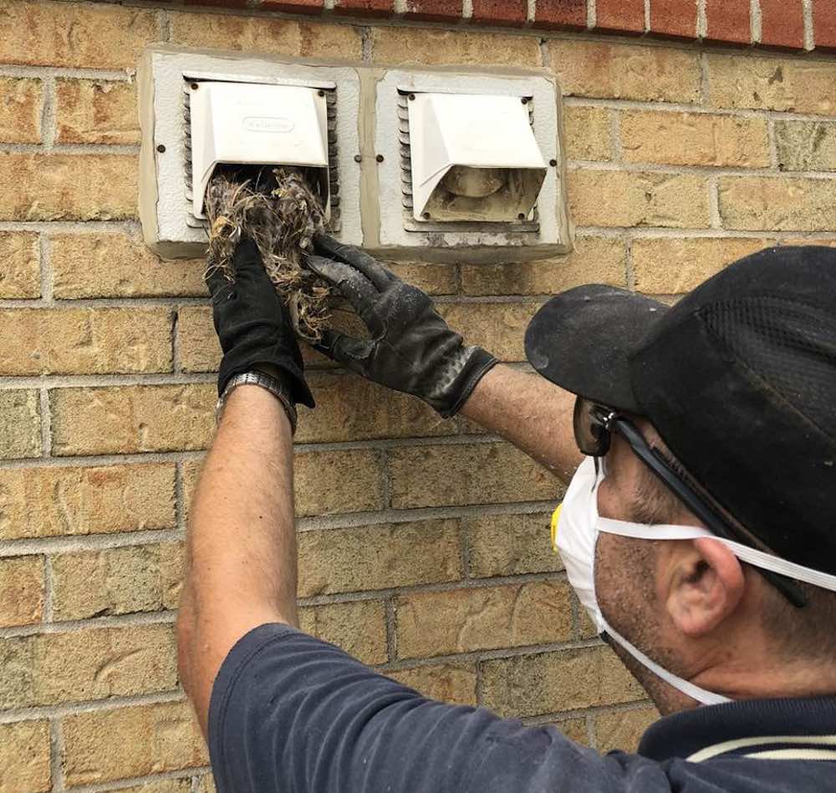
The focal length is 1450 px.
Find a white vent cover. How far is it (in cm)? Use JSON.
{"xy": [255, 129], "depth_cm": 140.8}
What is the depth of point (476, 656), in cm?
154.4
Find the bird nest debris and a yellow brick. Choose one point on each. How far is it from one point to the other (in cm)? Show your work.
Bird nest debris: pixel (272, 232), depth ≈ 142.5 cm
Yellow brick: pixel (266, 36), depth ≈ 148.0 cm
Difference across the image ≈ 20.8 cm
Depth difference = 148.0 − 142.5 = 5.5 cm
Total distance = √(difference across the image² + depth difference²) = √(20.8² + 5.5²) = 21.5 cm
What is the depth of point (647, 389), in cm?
114.8
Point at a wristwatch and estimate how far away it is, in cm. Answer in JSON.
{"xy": [262, 383], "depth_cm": 137.5}
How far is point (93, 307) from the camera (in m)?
1.44
